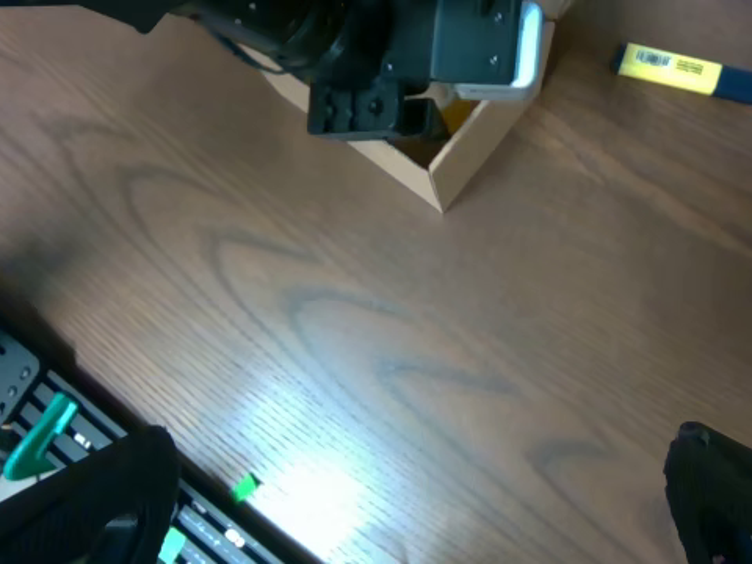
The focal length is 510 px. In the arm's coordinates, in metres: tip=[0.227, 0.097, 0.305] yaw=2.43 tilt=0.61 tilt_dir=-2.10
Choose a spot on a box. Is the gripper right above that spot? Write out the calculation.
Box: pixel (436, 177)
Spot straight below the gripper: (467, 392)
Gap right in the image ≈ -0.018 m
Gap up in the image ≈ 0.146 m
Image right, in the arm's axes = (cos(yaw), sin(yaw)) = (cos(2.43), sin(2.43)) = (-0.757, 0.653)
Image up, in the arm's axes = (-sin(yaw), cos(yaw)) = (-0.653, -0.757)
Move = gap right × image right + gap up × image up = -0.018 × (-0.757, 0.653) + 0.146 × (-0.653, -0.757) = (-0.082, -0.122) m
Target = tip + move = (0.227, 0.097) + (-0.082, -0.122) = (0.145, -0.025) m
Distance to move = √((-0.082)² + (-0.122)²) = 0.147 m
Lined up (within 0.02 m)? 0.147 ≥ 0.02, so no
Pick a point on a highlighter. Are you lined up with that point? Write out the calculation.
Highlighter: pixel (655, 65)
Spot straight below the gripper: (467, 392)
Gap right in the image ≈ 0.154 m
Gap up in the image ≈ 0.262 m
Image right, in the arm's axes = (cos(yaw), sin(yaw)) = (cos(2.43), sin(2.43)) = (-0.757, 0.653)
Image up, in the arm's axes = (-sin(yaw), cos(yaw)) = (-0.653, -0.757)
Move = gap right × image right + gap up × image up = 0.154 × (-0.757, 0.653) + 0.262 × (-0.653, -0.757) = (-0.288, -0.098) m
Target = tip + move = (0.227, 0.097) + (-0.288, -0.098) = (-0.061, -0.001) m
Distance to move = √((-0.288)² + (-0.098)²) = 0.304 m
Lined up (within 0.02 m)? 0.304 ≥ 0.02, so no
